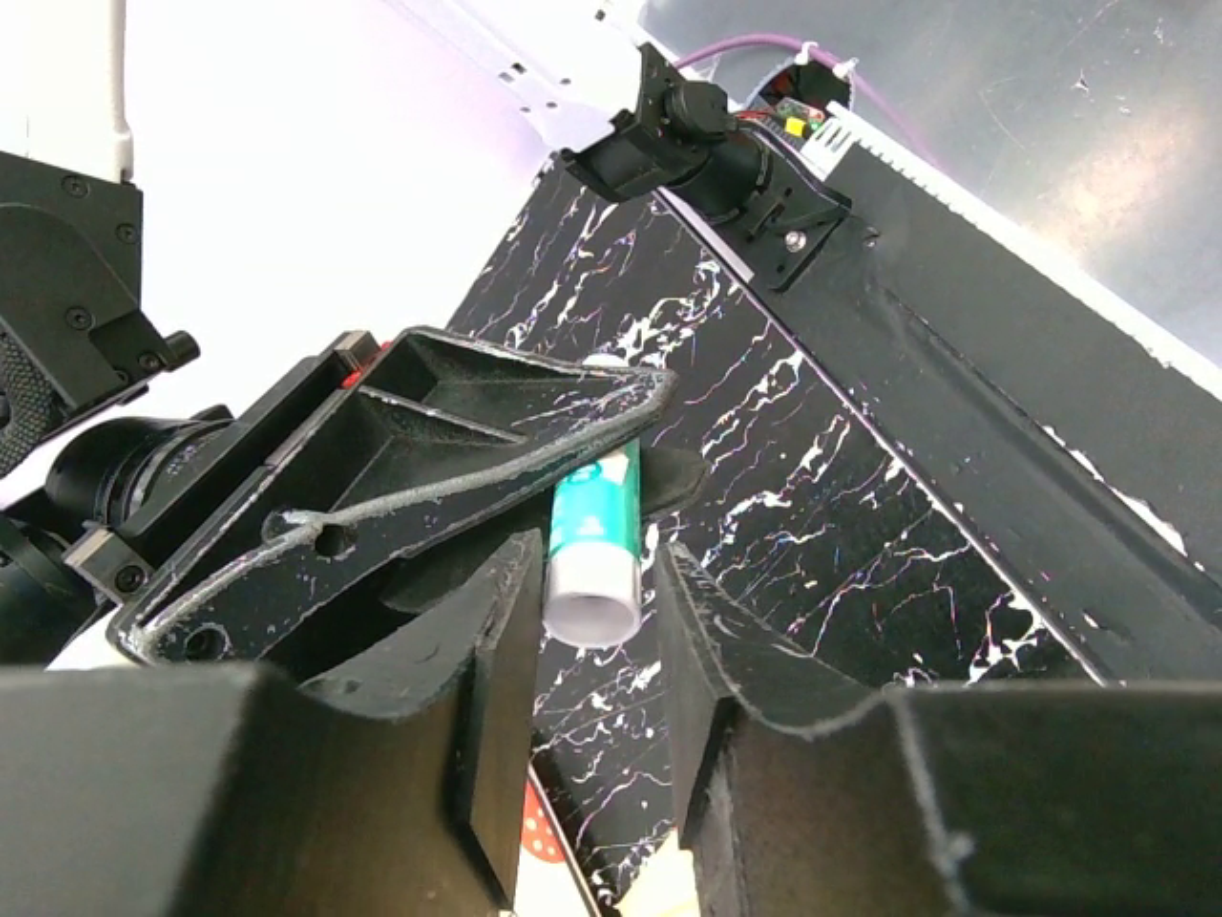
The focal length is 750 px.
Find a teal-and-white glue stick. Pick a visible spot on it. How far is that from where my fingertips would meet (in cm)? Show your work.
Where the fingertips would meet: at (604, 562), depth: about 14.9 cm
Teal-and-white glue stick: at (592, 610), depth: about 14.3 cm
Ahead = object depth - fingertip depth = 14.3 - 14.9 = -0.6 cm
Right of the fingertips: about -0.2 cm
Down from the fingertips: about 0.8 cm
Distance = sqrt(ahead^2 + right^2 + down^2) = sqrt((-0.6)^2 + (-0.2)^2 + 0.8^2) = 1.0 cm
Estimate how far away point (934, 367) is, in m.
0.432
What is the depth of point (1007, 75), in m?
0.432
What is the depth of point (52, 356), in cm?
19.6
